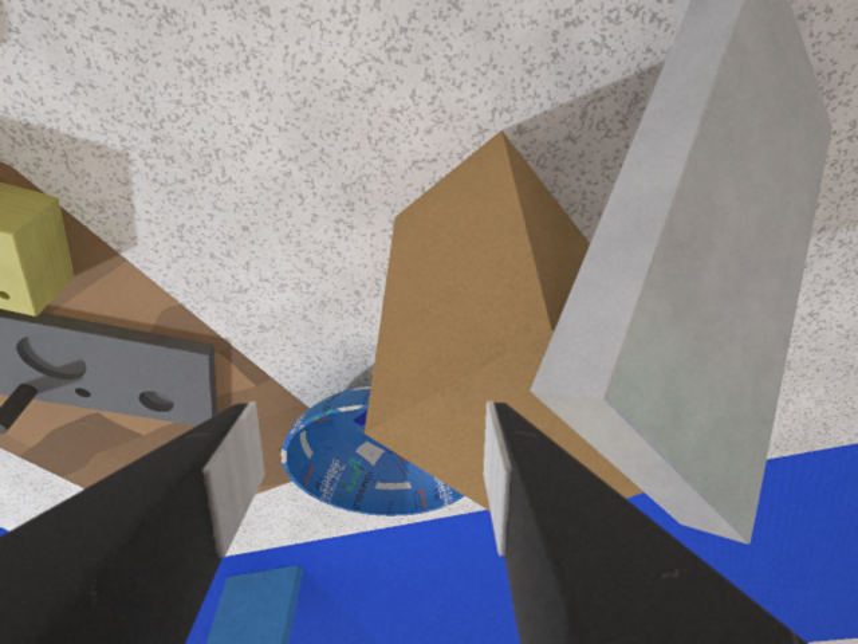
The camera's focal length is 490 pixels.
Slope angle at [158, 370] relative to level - 0°
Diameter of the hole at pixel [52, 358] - 4 centimeters
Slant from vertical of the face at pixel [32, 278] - 2°
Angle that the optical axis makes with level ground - 48°
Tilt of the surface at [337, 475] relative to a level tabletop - 56°
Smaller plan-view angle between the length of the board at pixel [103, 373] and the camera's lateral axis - 15°
